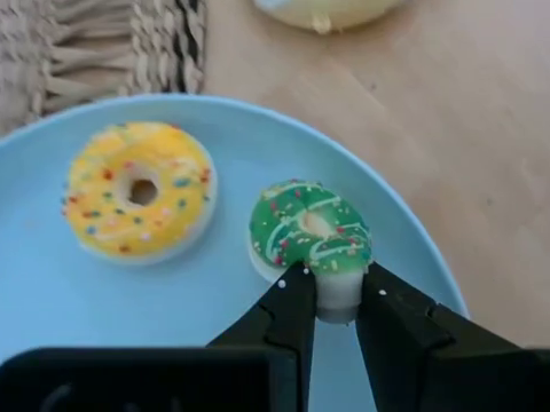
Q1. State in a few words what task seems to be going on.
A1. Picking up or placing a toy-like item

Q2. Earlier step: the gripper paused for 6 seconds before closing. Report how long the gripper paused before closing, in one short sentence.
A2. The gripper paused for 6 seconds before closing.

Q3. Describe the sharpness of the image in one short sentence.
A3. The image is somewhat soft and blurry, especially toward the edges.

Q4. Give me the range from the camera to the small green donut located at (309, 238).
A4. 0.100 meters

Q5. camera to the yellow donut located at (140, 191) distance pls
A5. 0.120 meters

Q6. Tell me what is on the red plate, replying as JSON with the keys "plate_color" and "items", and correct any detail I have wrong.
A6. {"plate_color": "light blue, not red", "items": ["yellow-topped donut", "green-topped donut"]}

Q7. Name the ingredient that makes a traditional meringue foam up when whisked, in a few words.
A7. Egg whites

